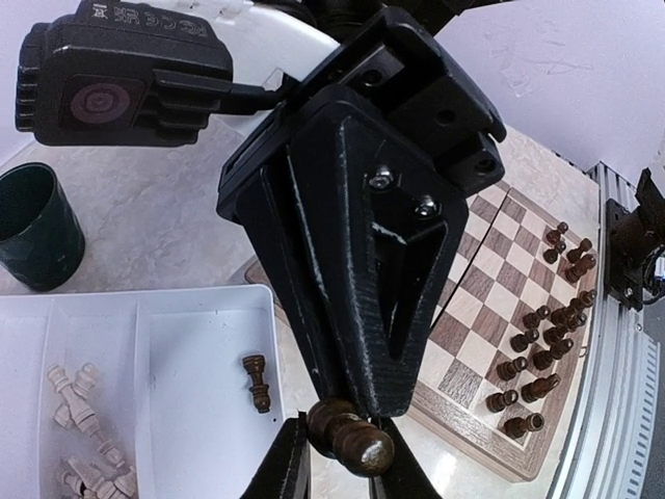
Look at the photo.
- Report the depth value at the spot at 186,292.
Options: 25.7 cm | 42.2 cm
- 25.7 cm
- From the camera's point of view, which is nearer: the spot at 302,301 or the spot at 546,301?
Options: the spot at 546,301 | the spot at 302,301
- the spot at 302,301
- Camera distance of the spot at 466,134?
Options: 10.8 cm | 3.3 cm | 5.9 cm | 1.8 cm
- 10.8 cm
